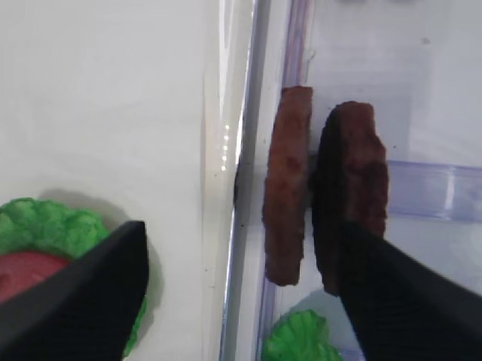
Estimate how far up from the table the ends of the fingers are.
approximately 11 cm

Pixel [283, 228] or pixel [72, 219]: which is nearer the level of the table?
pixel [72, 219]

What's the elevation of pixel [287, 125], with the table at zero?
approximately 8 cm

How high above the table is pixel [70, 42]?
approximately 0 cm

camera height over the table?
approximately 23 cm

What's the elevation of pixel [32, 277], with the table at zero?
approximately 3 cm

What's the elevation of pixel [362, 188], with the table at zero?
approximately 9 cm

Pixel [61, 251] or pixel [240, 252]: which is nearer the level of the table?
pixel [240, 252]

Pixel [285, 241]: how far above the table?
approximately 9 cm

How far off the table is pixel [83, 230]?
approximately 2 cm

